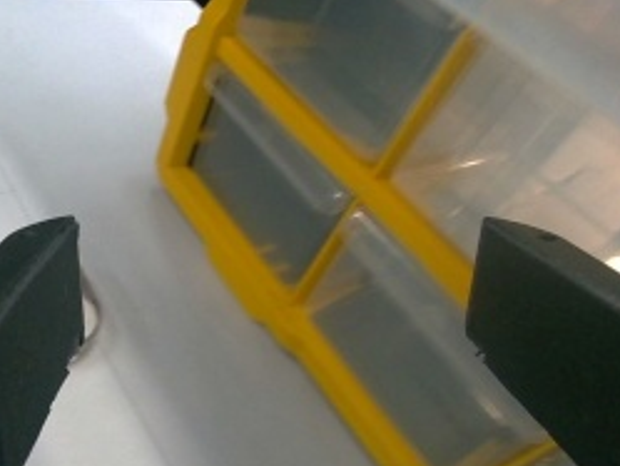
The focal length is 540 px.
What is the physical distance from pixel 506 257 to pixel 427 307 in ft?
0.481

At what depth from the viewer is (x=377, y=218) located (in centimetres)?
24.9

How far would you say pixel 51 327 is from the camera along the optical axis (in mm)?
78

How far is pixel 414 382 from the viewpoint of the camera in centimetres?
26.6

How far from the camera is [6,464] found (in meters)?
0.064

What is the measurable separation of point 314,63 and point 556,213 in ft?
0.411

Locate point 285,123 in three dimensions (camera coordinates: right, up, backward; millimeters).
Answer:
(-13, 55, -272)

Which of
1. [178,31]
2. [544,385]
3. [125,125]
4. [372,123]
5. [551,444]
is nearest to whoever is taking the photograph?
[544,385]

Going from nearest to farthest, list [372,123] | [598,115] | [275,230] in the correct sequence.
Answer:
[598,115] → [372,123] → [275,230]

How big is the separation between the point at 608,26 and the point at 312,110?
0.414 ft

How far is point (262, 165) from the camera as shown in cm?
30.4

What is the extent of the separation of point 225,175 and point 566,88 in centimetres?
19.5

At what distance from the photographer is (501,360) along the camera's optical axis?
98mm

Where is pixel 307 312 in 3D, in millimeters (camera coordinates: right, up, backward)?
(-3, -44, -303)

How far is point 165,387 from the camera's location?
0.267 m

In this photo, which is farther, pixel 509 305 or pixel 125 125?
pixel 125 125

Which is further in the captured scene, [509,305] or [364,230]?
[364,230]

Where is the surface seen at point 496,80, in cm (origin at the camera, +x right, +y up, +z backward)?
(6.6, 5.5, -20.8)

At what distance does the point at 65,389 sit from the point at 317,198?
15.0cm

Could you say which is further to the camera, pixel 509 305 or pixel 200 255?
pixel 200 255

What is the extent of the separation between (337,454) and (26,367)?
0.792 ft

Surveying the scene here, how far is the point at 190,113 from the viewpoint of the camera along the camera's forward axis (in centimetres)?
32.1

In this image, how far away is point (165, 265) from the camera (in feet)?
1.049
